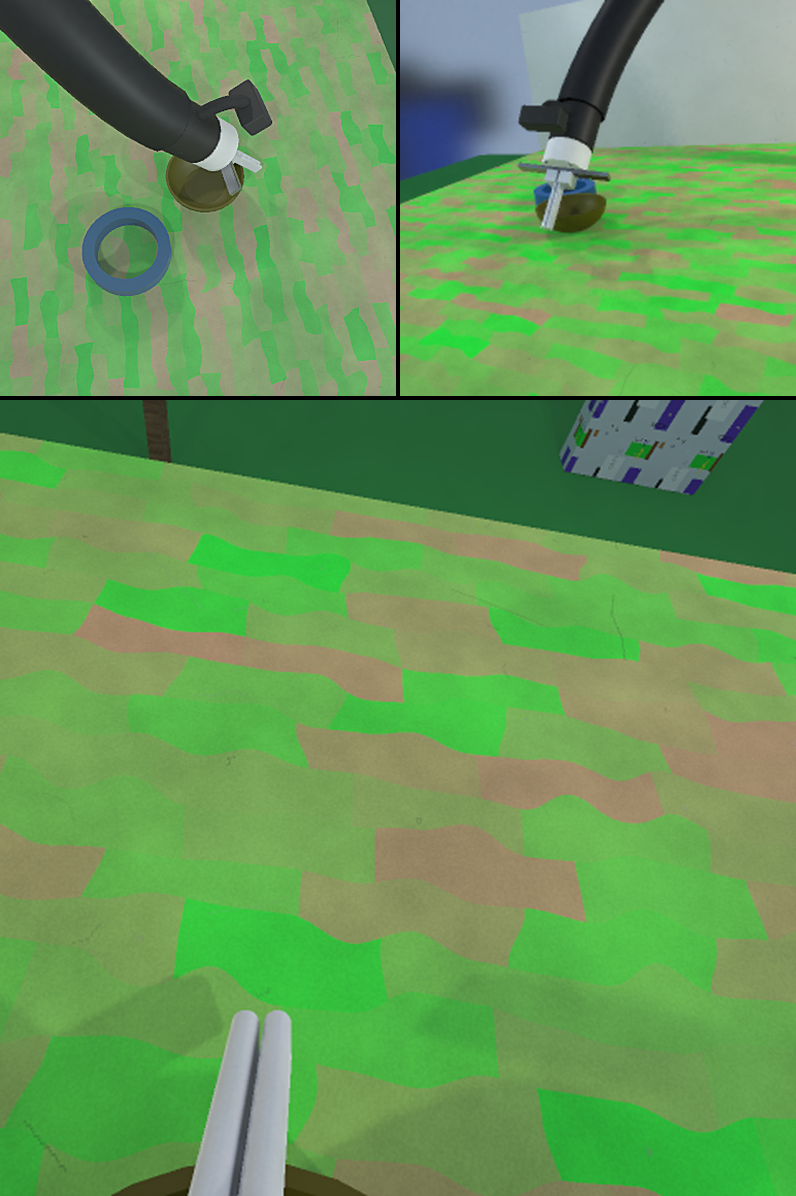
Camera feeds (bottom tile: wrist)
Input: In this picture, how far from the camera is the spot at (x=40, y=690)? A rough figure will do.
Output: around 16 cm
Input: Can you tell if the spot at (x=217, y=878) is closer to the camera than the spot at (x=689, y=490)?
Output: yes
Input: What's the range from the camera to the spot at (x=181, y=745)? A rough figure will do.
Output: around 16 cm
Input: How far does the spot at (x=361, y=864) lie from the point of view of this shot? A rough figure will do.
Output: around 16 cm
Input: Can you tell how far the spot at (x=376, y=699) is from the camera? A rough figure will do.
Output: around 19 cm
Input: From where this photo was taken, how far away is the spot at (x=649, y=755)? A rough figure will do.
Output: around 21 cm
